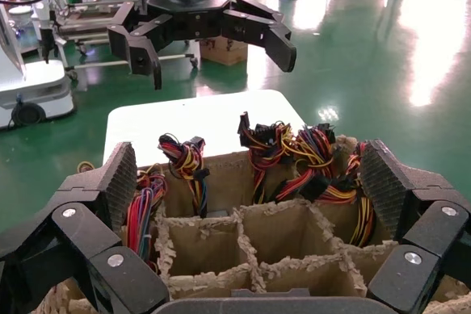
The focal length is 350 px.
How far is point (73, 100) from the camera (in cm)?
258.8
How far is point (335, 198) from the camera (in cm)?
42.0
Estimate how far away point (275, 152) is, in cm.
47.1
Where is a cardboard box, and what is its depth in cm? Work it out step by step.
Location: (222, 50)
Opposite edges: (200, 45), (247, 57)
Span in pixels = sqrt((247 - 200)^2 + (57 - 45)^2) = 49 px
Actual span ≈ 46.1 cm
Depth = focal length * actual span / span in pixels = 350 * 46.1 / 49 = 329.3 cm
